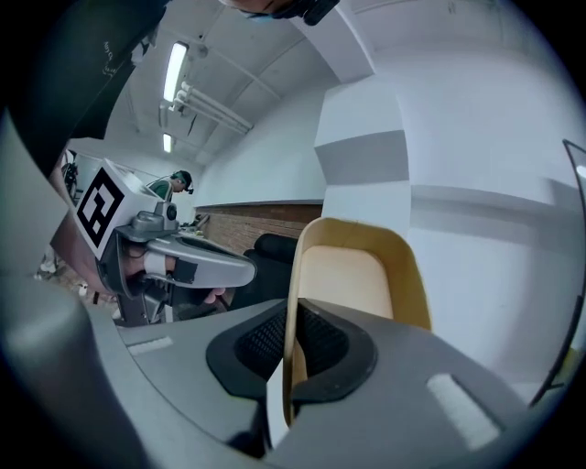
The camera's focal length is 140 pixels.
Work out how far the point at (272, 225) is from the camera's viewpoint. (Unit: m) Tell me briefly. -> Close to 1.27m.
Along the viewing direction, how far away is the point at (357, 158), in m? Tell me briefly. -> Looks like 0.52m.
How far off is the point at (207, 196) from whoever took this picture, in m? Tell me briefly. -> I'd estimate 2.94m.
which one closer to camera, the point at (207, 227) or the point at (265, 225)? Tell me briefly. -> The point at (265, 225) sits closer.
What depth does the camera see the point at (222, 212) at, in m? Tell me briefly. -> Around 2.30m.
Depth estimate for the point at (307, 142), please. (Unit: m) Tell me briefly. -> Roughly 0.96m from the viewpoint.
